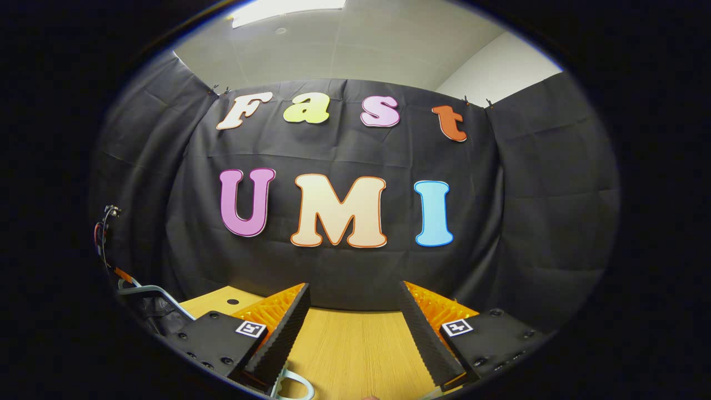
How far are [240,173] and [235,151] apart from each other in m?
0.142

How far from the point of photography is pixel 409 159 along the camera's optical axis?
0.729m

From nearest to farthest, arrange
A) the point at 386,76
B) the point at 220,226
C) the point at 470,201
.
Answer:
the point at 220,226 → the point at 470,201 → the point at 386,76

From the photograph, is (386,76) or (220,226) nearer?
(220,226)

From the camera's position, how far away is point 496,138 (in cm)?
77.0

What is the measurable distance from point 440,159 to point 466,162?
15.7cm

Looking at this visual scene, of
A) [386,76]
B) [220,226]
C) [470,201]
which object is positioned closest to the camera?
[220,226]

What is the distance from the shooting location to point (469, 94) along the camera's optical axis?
1162 millimetres

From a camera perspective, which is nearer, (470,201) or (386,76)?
(470,201)

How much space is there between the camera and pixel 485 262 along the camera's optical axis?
696 millimetres

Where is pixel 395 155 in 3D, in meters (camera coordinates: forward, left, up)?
(0.728, -0.168, 0.238)

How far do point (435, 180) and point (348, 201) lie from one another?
395 mm

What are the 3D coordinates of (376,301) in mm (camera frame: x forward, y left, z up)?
(631, -86, -458)

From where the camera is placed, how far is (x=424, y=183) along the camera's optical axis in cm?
71.1

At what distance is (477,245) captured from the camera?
2.273 feet

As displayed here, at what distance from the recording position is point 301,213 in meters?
0.642

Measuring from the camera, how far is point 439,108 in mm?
793

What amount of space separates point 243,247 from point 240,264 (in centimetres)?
9.5

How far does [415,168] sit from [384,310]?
709mm

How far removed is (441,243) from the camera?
2.194 feet

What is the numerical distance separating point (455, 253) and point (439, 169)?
431mm

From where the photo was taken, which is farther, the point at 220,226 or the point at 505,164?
the point at 505,164

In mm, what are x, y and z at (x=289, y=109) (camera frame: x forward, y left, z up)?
(738, 338, 544)
